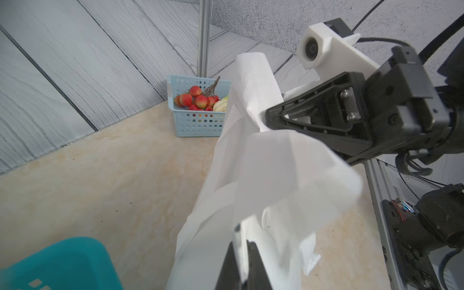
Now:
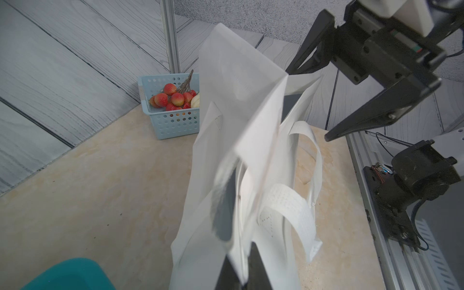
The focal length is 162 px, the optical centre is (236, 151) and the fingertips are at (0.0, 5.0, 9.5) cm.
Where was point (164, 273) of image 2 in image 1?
[164, 272]
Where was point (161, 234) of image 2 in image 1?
[166, 231]
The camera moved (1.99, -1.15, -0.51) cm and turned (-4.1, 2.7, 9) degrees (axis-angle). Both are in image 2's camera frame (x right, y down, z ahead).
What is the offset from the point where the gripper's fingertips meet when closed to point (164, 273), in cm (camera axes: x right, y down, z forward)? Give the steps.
In image 1: (164, 272)
Lens distortion: small, but non-square pixels can throw off triangulation
Depth by eye: about 24.5 cm
Right of the camera: about -10.9 cm
Down from the camera: about 17.2 cm
Offset = (right, down, depth) - fingertips = (-10.9, 17.2, 24.5) - (0.0, 5.0, 9.5) = (-10.9, 12.2, 15.0) cm
Between the fingers? no
